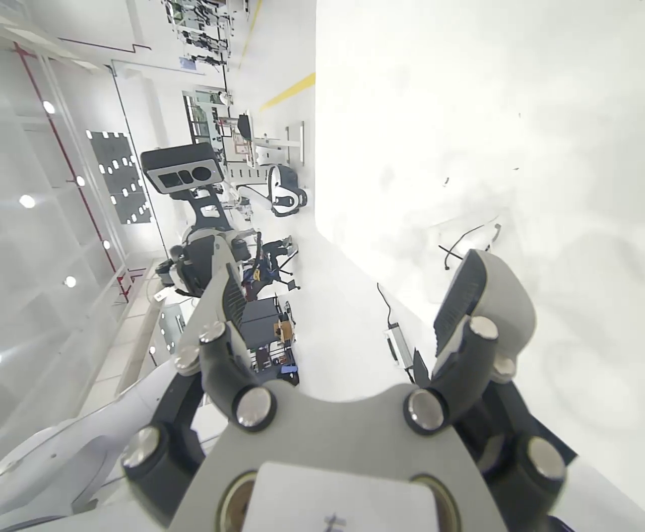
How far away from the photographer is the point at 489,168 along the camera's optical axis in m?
0.234

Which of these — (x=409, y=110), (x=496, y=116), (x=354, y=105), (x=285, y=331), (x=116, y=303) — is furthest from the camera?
(x=116, y=303)

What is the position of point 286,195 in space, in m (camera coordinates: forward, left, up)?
(2.530, 0.619, 0.605)

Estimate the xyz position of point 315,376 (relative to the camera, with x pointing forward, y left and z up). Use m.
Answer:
(3.723, 0.437, -2.118)

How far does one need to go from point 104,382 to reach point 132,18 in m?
7.446

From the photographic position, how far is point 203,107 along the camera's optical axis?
5.472 m

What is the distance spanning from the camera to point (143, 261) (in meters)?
6.463

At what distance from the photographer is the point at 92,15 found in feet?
14.183

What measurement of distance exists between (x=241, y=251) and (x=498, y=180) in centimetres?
28.2

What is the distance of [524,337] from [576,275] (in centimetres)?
17.6

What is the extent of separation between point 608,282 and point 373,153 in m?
0.344

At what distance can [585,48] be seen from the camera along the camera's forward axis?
162mm

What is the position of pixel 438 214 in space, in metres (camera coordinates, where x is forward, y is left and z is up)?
(0.298, -0.129, 0.046)

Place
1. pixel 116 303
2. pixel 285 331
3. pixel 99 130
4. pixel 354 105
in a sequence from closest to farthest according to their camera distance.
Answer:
1. pixel 354 105
2. pixel 285 331
3. pixel 99 130
4. pixel 116 303

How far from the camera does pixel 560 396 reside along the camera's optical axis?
20.6 centimetres

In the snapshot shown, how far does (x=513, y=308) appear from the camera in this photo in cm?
7.5

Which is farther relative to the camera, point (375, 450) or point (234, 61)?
point (234, 61)

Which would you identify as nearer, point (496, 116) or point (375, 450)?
point (375, 450)

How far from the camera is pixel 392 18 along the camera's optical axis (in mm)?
327

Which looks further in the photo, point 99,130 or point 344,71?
point 99,130

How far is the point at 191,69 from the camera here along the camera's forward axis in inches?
209.22

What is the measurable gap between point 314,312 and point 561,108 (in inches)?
129.42

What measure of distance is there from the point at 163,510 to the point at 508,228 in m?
0.283
